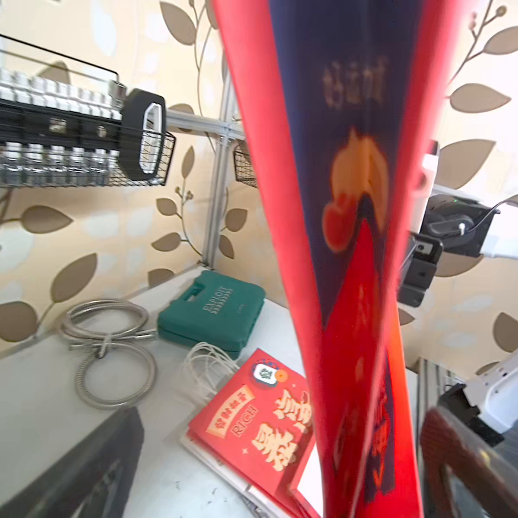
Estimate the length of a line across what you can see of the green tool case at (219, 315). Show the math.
Actual size: about 18.8 cm
Edges: (174, 300), (253, 326)
Size in pixels = sqrt((253 - 174)^2 + (326 - 300)^2) = 83 px
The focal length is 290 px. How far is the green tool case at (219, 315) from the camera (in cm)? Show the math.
Depth = focal length * actual size / size in pixels = 290 * 18.8 / 83 = 65.7 cm
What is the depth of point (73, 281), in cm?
60.5
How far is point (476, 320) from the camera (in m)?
0.72
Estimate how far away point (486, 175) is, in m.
0.63
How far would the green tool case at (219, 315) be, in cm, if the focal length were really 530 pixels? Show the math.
Depth = focal length * actual size / size in pixels = 530 * 18.8 / 83 = 120.0 cm
